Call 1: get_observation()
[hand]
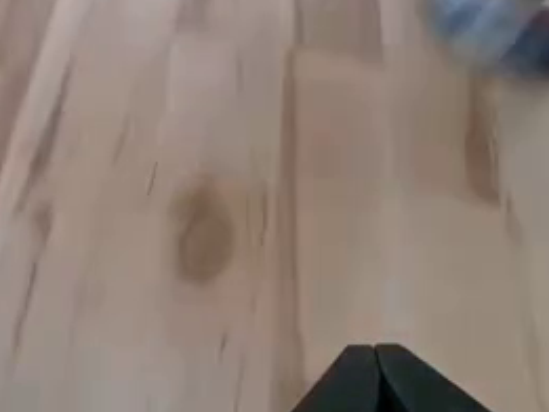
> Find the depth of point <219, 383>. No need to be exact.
0.19 m
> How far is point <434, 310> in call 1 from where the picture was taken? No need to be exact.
0.22 m
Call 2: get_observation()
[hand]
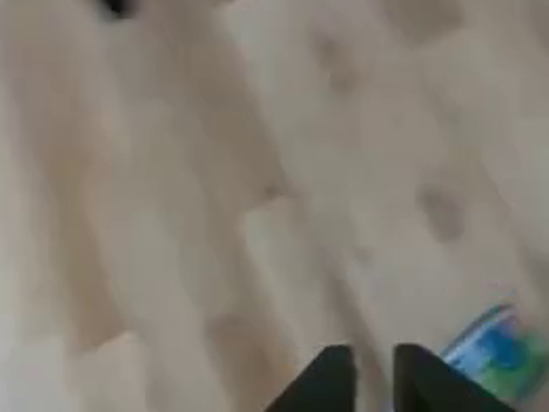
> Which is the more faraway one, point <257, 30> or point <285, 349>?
point <257, 30>
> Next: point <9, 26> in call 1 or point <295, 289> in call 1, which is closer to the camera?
point <295, 289> in call 1
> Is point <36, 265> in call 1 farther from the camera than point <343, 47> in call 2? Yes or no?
no
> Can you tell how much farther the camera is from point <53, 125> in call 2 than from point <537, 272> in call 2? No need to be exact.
0.14 m
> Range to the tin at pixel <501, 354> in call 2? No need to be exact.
0.33 m
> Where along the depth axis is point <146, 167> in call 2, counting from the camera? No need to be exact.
0.45 m
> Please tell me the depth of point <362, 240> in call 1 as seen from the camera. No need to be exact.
0.23 m
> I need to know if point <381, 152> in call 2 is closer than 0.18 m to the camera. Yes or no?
no
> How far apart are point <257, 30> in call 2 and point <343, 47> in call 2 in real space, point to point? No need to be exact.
0.06 m
